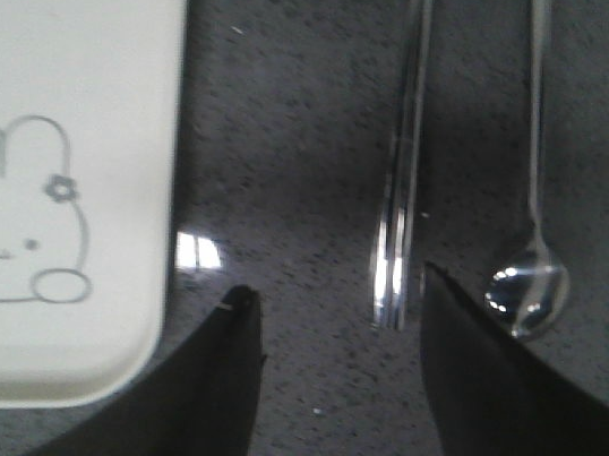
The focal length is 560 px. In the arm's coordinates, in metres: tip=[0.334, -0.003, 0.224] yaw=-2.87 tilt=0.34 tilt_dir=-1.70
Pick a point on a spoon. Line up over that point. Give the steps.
Spoon: at (526, 292)
Spot straight below the gripper: (307, 238)
Error right in the picture ≈ 0.095 m
Error up in the picture ≈ -0.028 m
Picture right, in the arm's axes = (cos(yaw), sin(yaw)) = (cos(-2.87), sin(-2.87)) = (-0.963, -0.268)
Picture up, in the arm's axes = (-sin(yaw), cos(yaw)) = (0.268, -0.963)
Move = error right × picture right + error up × picture up = 0.095 × (-0.963, -0.268) + (-0.028) × (0.268, -0.963) = (-0.099, 0.002) m
Goal = tip + move = (0.334, -0.003) + (-0.099, 0.002) = (0.235, -0.001) m
Length of the move = √((-0.099)² + 0.002²) = 0.099 m
Already lined up (within 0.02 m)? 0.099 ≥ 0.02, so no
